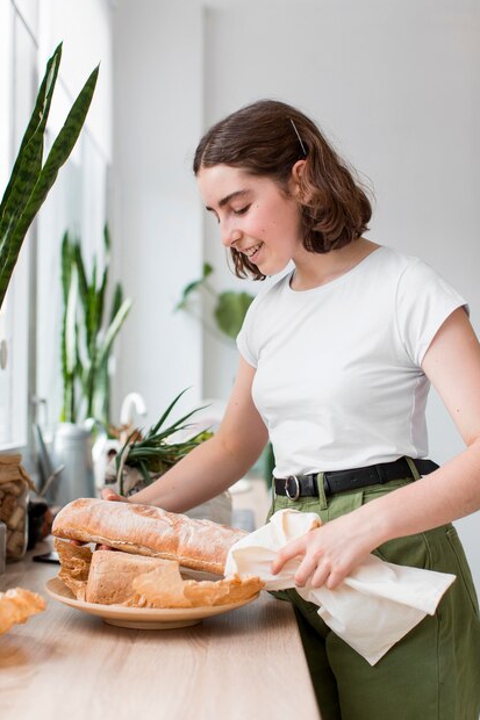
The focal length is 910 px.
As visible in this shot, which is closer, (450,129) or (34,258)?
(34,258)

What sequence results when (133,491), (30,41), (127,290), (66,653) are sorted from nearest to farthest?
(66,653) < (133,491) < (30,41) < (127,290)

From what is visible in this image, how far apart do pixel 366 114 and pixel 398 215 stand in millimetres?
555

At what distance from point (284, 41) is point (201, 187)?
11.9ft

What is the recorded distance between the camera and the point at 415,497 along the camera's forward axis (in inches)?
44.9

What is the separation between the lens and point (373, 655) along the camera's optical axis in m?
1.21

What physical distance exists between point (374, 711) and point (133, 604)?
375 mm

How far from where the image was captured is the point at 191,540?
1.23m

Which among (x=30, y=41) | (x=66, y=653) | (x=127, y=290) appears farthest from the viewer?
(x=127, y=290)

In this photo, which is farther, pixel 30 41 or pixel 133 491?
pixel 30 41

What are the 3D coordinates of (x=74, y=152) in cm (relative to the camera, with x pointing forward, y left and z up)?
(377, 68, 86)

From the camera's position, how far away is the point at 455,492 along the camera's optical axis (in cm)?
115

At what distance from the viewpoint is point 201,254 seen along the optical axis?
4.58 m

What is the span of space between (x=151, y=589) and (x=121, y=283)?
3515mm

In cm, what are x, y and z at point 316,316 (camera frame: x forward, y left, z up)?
(142, -12, 7)

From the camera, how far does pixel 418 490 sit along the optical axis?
3.76 feet

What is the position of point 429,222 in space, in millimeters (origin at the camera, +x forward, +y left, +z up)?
(4762, -991, 720)

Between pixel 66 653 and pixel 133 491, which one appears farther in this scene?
pixel 133 491

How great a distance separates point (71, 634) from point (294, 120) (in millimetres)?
855

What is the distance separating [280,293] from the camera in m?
1.54

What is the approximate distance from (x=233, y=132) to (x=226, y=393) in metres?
3.32

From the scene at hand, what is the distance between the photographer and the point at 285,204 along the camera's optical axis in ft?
4.67

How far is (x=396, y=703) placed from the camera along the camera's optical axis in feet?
4.04
